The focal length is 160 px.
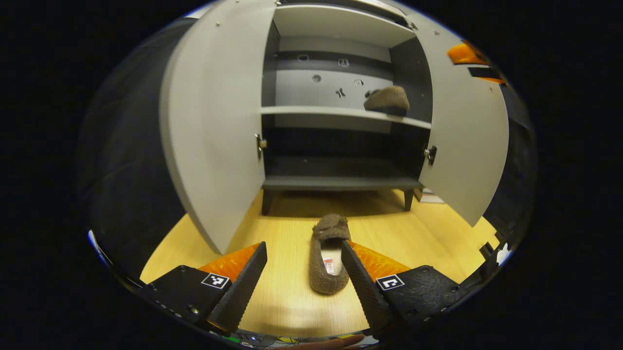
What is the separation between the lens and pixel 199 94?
10.9cm

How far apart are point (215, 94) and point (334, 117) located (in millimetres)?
489

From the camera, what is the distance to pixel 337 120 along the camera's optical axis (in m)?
0.561

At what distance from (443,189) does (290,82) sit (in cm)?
66.6

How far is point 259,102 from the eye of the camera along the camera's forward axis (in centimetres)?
29.7

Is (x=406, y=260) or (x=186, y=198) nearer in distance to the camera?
(x=186, y=198)

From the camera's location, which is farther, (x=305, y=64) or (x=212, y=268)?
(x=305, y=64)

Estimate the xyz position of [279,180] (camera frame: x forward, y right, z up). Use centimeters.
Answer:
(40.3, -8.2, -0.7)

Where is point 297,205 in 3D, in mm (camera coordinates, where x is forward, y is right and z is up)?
(477, -42, -98)

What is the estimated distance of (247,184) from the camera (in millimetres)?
284

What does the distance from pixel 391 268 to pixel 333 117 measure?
581mm

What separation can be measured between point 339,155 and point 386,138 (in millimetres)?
232

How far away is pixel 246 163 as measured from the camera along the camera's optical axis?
273mm

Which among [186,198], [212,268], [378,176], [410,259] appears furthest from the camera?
[378,176]

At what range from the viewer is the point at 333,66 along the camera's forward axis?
483 millimetres

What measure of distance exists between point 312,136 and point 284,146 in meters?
0.114

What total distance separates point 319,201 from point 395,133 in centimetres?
42.5

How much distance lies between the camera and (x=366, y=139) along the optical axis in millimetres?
599

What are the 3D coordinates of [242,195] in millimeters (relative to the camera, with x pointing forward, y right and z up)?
(257, -120, -35)

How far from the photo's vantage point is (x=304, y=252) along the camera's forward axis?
0.312 metres

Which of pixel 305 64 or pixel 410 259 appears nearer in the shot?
pixel 410 259

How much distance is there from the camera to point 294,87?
52.4 cm

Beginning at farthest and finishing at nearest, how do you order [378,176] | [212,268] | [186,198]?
1. [378,176]
2. [186,198]
3. [212,268]
